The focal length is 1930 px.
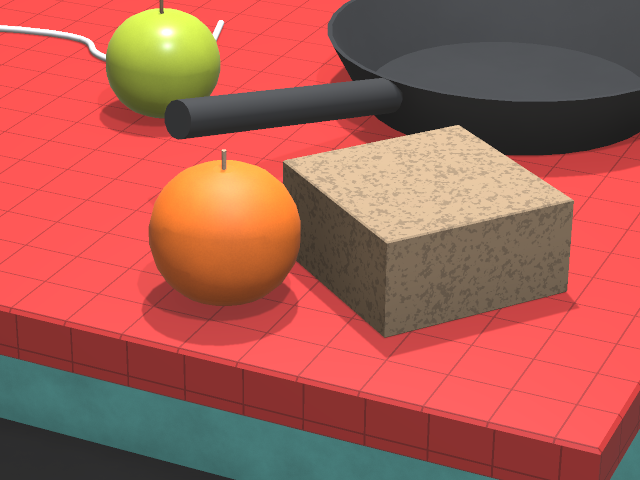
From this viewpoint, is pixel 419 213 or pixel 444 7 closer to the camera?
pixel 419 213

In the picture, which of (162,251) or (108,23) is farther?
(108,23)

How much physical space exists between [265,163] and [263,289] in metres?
0.199

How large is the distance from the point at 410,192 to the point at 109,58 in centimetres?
28.6

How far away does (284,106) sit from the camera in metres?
1.097

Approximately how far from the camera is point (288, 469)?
213.8 centimetres

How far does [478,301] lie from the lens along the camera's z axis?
38.95 inches

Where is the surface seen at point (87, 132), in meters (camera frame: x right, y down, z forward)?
(-0.145, -0.067, 1.203)

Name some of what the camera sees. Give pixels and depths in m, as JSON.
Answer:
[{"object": "box", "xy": [429, 228], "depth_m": 0.960}]

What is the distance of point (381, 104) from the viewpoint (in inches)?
45.53

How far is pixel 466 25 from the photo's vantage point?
1.344 meters

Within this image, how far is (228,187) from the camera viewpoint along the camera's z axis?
37.96 inches

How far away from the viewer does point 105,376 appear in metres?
0.984

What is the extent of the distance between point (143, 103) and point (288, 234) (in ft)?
0.841

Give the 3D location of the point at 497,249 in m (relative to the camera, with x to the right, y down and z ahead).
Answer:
(0.090, 0.005, 0.981)

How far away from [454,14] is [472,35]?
19mm

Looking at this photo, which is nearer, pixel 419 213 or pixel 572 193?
pixel 419 213

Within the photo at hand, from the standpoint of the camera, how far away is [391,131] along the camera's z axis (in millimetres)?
1210
